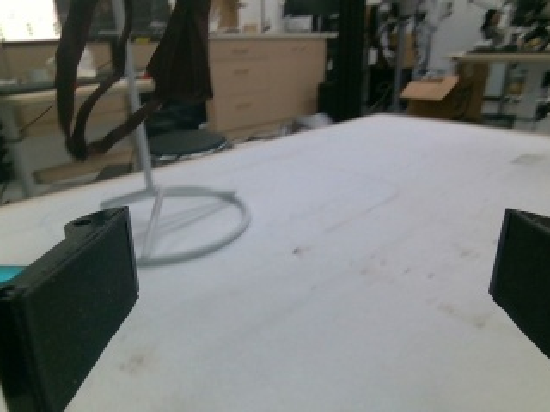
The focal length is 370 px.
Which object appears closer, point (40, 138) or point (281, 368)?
point (281, 368)

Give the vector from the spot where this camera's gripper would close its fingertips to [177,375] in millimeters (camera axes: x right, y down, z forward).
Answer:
(-54, 70, 56)

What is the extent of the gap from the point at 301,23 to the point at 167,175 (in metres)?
3.484

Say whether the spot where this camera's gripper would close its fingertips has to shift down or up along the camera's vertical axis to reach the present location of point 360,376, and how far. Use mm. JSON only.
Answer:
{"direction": "down", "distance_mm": 69}

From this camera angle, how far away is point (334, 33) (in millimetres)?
3434

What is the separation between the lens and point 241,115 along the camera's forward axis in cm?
305.7

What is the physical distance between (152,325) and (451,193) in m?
0.292

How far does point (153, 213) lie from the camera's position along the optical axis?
314mm

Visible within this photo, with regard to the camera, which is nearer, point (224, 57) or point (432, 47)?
point (224, 57)

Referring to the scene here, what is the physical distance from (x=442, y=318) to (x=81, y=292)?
0.612 ft

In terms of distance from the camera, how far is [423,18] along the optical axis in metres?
3.304

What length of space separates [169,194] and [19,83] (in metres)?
1.378

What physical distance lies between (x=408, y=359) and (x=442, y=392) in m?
0.020

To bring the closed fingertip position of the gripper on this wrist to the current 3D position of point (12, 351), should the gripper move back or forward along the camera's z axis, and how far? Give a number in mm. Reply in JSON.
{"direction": "back", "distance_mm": 59}

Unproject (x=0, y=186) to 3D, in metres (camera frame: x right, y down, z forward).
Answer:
(-1.705, -0.123, 2.311)

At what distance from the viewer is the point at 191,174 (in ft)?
1.402

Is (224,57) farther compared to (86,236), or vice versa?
(224,57)

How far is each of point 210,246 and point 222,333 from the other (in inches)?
3.49

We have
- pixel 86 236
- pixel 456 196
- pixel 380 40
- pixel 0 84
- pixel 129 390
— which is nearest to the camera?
pixel 86 236

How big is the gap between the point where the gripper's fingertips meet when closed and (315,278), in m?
0.129

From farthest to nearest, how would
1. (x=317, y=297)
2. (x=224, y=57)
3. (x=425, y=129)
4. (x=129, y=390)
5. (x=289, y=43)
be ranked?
(x=289, y=43), (x=224, y=57), (x=425, y=129), (x=317, y=297), (x=129, y=390)

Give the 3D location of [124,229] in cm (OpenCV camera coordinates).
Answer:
(-3.5, 0.5, 8.6)

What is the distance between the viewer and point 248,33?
289.9cm

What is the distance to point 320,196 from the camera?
35.8cm

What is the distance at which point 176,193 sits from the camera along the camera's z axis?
1.216 ft

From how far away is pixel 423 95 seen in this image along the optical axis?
212.6 centimetres

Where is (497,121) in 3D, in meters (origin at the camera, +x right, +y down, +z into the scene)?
(1.868, -0.714, 3.099)
